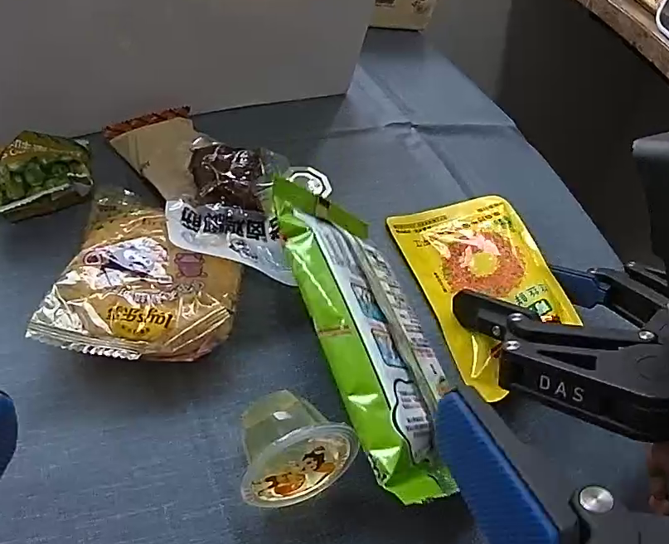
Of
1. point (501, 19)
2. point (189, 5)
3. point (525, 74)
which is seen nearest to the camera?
point (189, 5)

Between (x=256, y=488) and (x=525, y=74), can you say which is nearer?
(x=256, y=488)

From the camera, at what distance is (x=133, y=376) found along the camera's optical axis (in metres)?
0.198

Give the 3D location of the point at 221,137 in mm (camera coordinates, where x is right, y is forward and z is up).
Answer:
(-69, 306, 85)

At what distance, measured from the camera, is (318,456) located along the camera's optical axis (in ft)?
0.581

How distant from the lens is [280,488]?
0.578ft

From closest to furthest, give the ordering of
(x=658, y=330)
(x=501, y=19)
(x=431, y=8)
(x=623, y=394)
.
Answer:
1. (x=623, y=394)
2. (x=658, y=330)
3. (x=431, y=8)
4. (x=501, y=19)

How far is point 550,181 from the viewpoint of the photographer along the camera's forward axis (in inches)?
15.35

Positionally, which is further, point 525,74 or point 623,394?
point 525,74

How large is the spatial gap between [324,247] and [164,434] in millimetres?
107

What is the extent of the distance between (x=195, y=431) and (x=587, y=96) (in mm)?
1090

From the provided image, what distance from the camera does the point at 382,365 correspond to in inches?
7.91

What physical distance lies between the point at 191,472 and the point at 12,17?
22.8 centimetres

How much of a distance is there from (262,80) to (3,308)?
21.8cm

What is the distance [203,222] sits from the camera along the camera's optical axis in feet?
0.749

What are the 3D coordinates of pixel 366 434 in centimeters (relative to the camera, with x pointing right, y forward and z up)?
(1.4, 18.9, -6.2)

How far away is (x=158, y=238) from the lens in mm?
222

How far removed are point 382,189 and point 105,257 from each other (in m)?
0.177

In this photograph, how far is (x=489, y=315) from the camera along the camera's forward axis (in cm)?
24.3

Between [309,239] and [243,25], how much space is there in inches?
5.70

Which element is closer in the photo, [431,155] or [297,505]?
[297,505]

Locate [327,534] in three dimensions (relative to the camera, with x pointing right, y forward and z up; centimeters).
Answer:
(0.2, 18.4, -10.4)

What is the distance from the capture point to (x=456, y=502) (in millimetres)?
207
